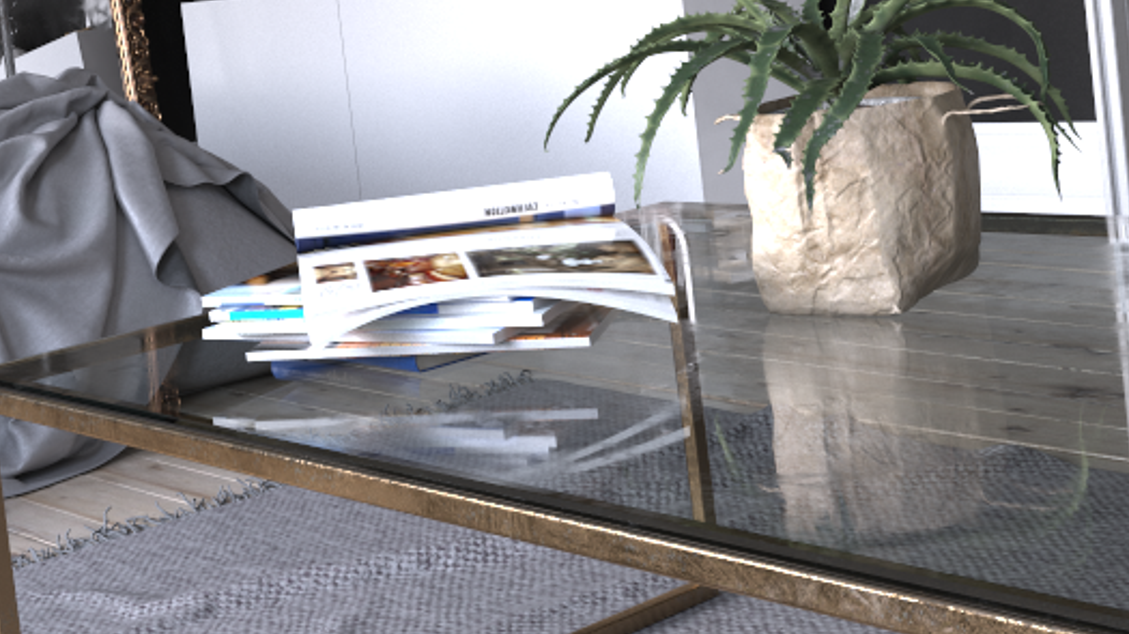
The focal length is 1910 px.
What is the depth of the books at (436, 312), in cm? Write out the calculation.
Edge pixels: (212, 312), (545, 312)
Physical size ≈ 32.2 cm
Size in pixels = 545 − 212 = 333 px
Distance from the camera = focal length × physical size / size in pixels = 1910 × 32.2 / 333 = 184.7 cm
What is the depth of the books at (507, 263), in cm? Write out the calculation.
Edge pixels: (299, 273), (650, 244)
Physical size ≈ 33.1 cm
Size in pixels = √((650 − 299)² + (273 − 244)²) = 352 px
Distance from the camera = focal length × physical size / size in pixels = 1910 × 33.1 / 352 = 179.6 cm
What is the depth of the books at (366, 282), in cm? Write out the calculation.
Edge pixels: (203, 298), (519, 276)
Physical size ≈ 30.8 cm
Size in pixels = √((519 − 203)² + (298 − 276)²) = 317 px
Distance from the camera = focal length × physical size / size in pixels = 1910 × 30.8 / 317 = 185.6 cm
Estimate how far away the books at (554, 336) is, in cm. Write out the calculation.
Edge pixels: (253, 350), (597, 329)
Physical size ≈ 32.7 cm
Size in pixels = √((597 − 253)² + (350 − 329)²) = 345 px
Distance from the camera = focal length × physical size / size in pixels = 1910 × 32.7 / 345 = 181.0 cm
